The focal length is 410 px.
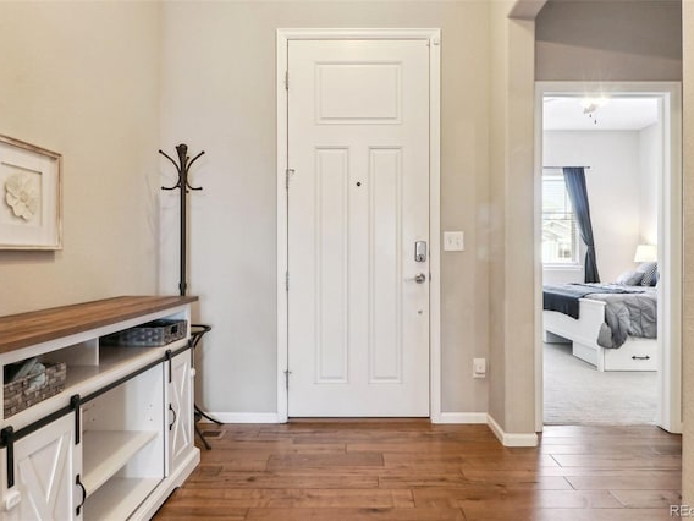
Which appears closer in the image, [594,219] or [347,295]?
[347,295]

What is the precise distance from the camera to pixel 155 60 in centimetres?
267

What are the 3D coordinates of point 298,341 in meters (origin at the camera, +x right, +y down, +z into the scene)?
(-0.31, 0.53, 2.71)

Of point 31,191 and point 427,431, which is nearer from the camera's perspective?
point 31,191

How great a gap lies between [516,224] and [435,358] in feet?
3.22

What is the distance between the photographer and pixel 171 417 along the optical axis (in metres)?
1.90

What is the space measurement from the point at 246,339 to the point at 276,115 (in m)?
1.47

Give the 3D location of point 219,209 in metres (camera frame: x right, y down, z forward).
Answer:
(-0.83, -0.33, 2.71)

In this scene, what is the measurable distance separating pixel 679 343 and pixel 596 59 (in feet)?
6.05

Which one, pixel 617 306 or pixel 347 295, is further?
pixel 617 306

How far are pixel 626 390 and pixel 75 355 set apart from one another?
382 cm

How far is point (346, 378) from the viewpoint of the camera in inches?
106

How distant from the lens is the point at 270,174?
2702mm

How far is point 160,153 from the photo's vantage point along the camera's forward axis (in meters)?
2.69

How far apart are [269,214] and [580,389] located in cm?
287

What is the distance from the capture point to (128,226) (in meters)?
2.39

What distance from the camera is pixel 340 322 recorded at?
271cm

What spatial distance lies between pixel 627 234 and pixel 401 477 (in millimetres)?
6353

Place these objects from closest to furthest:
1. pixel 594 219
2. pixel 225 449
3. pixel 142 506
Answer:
pixel 142 506 < pixel 225 449 < pixel 594 219

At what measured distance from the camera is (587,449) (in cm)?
230

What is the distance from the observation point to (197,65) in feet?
8.88

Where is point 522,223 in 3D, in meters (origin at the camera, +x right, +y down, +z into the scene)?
(1.01, -0.21, 2.36)

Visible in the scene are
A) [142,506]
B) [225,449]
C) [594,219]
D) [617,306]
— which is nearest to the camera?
[142,506]
